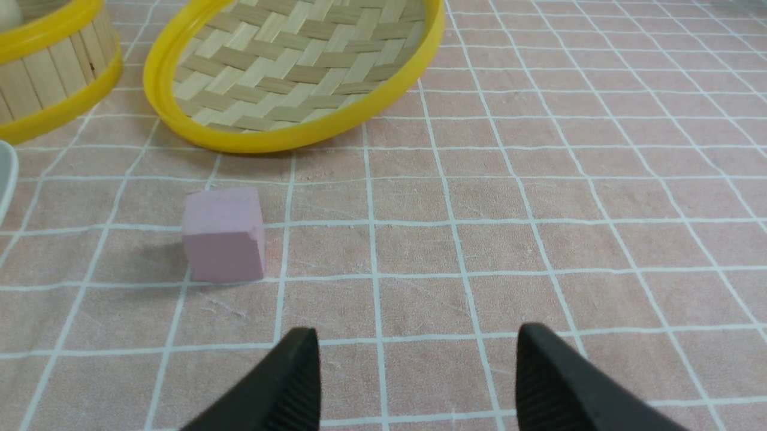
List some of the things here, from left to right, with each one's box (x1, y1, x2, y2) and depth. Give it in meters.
- yellow woven basket: [0, 0, 122, 144], 0.364 m
- white bowl: [0, 140, 19, 224], 0.300 m
- yellow woven basket lid: [144, 0, 444, 153], 0.411 m
- pink cube: [182, 187, 265, 283], 0.258 m

